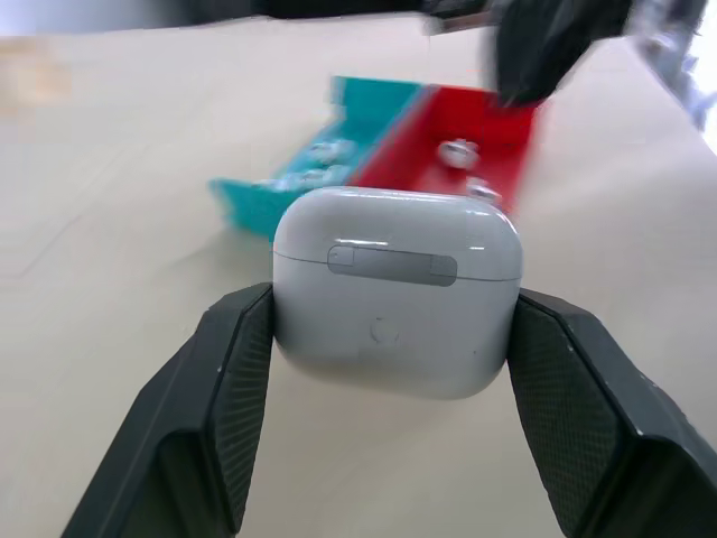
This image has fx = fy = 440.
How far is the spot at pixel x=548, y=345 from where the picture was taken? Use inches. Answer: Its depth is about 3.1 inches.
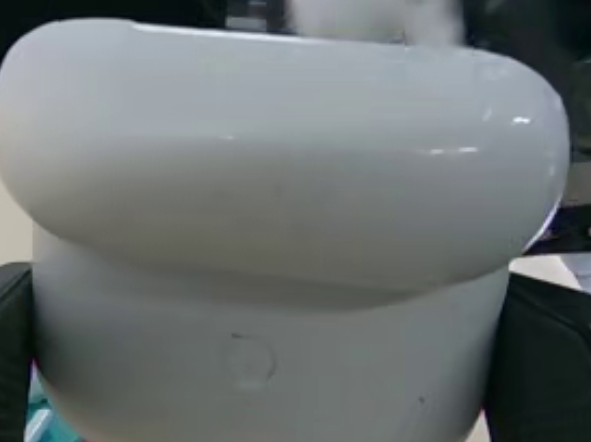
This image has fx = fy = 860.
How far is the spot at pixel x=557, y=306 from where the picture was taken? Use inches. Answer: Its depth is about 3.4 inches.
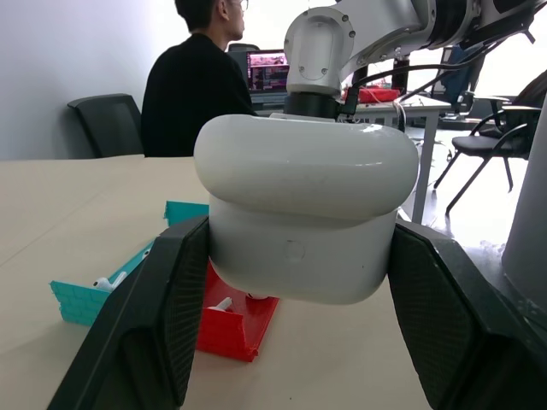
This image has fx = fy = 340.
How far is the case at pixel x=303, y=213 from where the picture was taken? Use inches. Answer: Its depth is about 3.2 inches.
